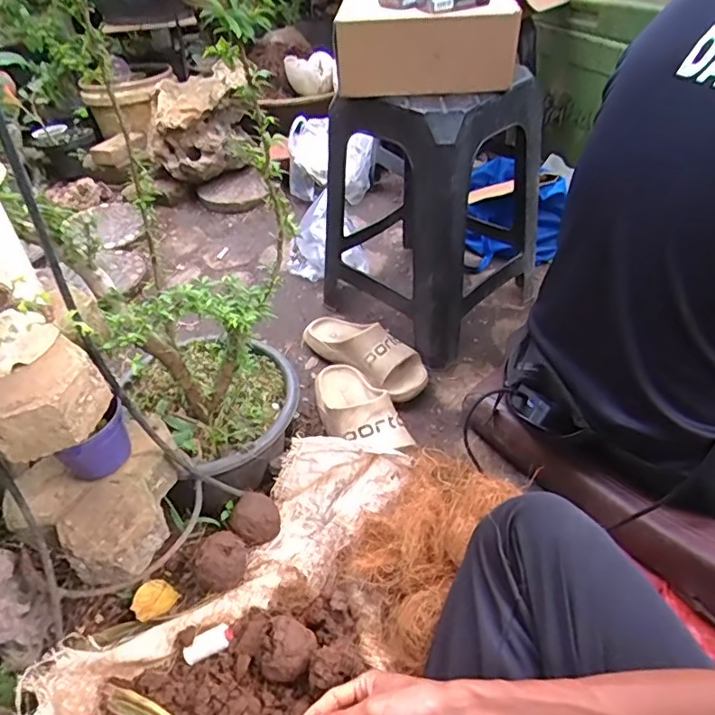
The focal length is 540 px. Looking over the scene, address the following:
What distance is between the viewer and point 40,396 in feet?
1.484

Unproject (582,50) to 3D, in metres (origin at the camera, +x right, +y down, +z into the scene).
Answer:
(0.524, -0.715, 1.254)

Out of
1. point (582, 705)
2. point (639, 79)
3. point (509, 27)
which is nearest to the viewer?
point (582, 705)

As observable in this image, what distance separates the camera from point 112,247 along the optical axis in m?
1.476

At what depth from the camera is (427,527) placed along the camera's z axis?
0.627m

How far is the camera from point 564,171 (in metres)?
1.252

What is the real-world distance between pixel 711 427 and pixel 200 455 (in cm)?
64.2

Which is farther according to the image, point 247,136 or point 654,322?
point 247,136

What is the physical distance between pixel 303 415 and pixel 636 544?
0.548m

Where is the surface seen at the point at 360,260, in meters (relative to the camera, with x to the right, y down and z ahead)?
(0.007, -0.226, 1.258)

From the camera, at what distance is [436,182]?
852 mm

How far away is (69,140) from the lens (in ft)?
6.312

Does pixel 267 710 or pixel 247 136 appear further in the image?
pixel 247 136

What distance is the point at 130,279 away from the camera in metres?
1.330

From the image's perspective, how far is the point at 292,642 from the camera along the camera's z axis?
1.955 ft

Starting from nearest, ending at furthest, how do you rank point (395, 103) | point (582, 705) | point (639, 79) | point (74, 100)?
point (582, 705) < point (639, 79) < point (395, 103) < point (74, 100)

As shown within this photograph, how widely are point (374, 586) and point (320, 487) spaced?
194mm

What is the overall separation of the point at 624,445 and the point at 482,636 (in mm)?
315

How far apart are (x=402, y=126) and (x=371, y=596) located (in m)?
0.685

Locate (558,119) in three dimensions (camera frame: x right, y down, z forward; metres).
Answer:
(0.532, -0.630, 1.428)

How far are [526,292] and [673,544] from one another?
63.7 centimetres

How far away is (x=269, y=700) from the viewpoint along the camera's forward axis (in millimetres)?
584

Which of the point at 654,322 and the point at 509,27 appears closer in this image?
the point at 654,322
